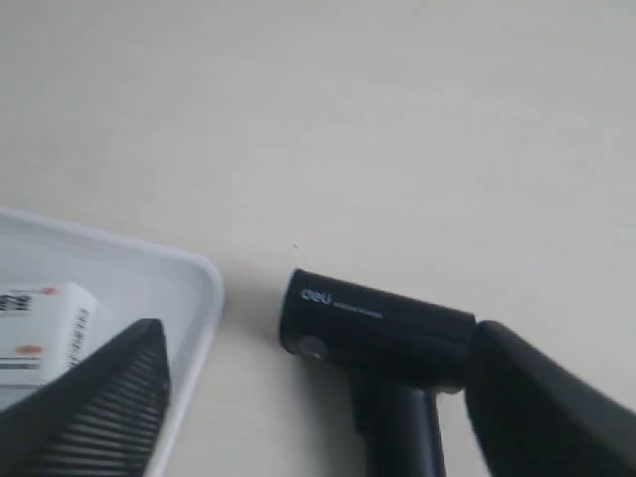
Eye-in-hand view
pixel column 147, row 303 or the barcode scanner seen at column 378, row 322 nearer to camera the barcode scanner seen at column 378, row 322
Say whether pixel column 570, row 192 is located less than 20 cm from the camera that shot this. nope
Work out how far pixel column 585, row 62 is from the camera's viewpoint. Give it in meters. 0.373 m
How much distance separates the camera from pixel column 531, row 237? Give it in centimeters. 31.6 cm
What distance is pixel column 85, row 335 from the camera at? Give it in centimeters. 30.7 cm
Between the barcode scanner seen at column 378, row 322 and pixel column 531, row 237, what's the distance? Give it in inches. 5.7 in
